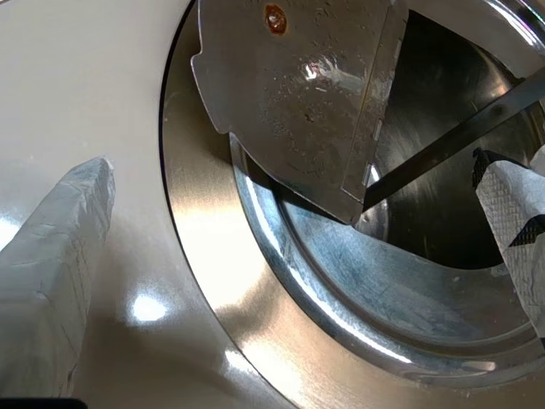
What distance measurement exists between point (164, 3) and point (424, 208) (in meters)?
0.167

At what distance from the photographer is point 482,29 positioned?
0.929 ft

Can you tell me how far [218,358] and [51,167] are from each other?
0.107 m

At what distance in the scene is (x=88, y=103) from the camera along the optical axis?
0.670 feet

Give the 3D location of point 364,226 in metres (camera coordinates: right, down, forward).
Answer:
(0.046, 0.011, 0.237)

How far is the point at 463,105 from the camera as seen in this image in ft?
0.888

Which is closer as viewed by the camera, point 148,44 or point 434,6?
point 148,44

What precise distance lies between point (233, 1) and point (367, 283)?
5.54 inches

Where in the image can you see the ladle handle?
[519, 101]

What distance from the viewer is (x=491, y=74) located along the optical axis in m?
0.280

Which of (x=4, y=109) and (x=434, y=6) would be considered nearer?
(x=4, y=109)

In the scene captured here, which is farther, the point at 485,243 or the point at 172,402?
the point at 485,243

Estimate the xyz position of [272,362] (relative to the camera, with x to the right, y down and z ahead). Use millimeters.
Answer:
(0, 69, 209)

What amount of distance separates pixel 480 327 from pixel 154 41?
214 millimetres

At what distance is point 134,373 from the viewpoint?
7.51 inches

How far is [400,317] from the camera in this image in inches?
9.09

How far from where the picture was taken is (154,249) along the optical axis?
20.2cm

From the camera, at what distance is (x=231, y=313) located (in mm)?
207
